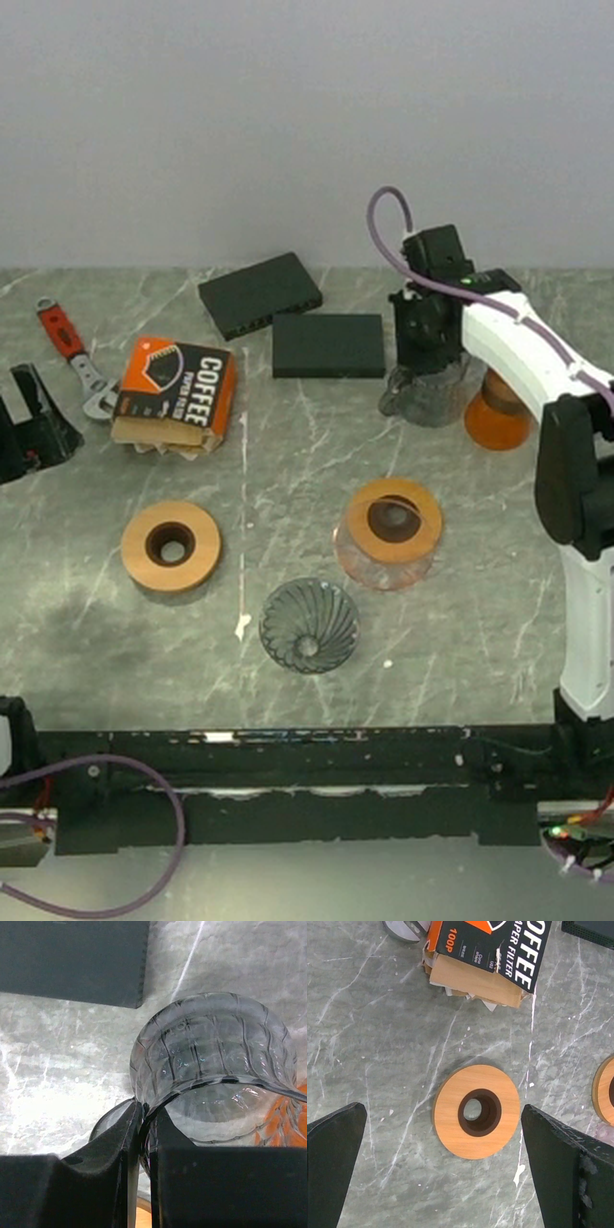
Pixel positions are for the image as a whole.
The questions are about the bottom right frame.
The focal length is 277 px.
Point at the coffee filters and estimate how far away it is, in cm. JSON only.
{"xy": [471, 982], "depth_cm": 30.9}
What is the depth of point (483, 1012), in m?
0.368
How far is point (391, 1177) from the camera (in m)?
0.336
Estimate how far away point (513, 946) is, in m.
0.316
